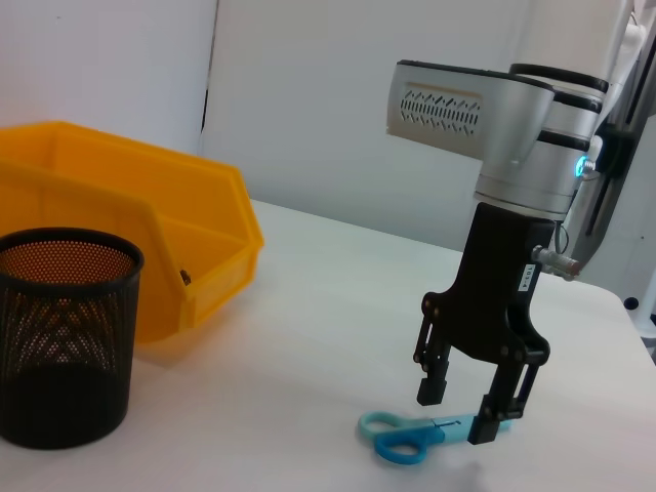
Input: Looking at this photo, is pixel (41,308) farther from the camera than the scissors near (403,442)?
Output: no
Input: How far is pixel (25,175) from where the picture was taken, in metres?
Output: about 0.431 m
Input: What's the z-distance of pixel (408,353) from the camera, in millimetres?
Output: about 539 mm
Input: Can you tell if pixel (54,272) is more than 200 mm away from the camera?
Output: yes
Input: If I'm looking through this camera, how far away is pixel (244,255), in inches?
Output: about 20.3 in
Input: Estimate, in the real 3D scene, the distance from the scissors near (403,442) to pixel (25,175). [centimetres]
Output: about 31.2 cm
